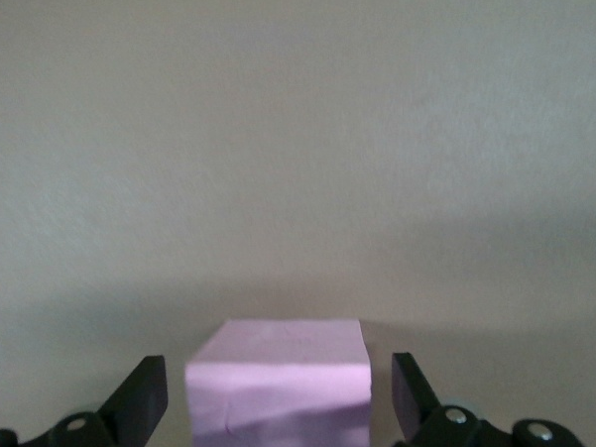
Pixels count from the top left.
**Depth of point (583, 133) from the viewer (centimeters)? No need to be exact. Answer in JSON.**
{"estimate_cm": 18}

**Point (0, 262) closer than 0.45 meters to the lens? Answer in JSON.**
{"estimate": true}

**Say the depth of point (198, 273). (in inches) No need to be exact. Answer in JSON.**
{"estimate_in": 8}

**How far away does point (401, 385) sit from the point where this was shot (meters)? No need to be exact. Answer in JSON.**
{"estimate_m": 0.13}

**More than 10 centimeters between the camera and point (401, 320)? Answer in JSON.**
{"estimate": true}

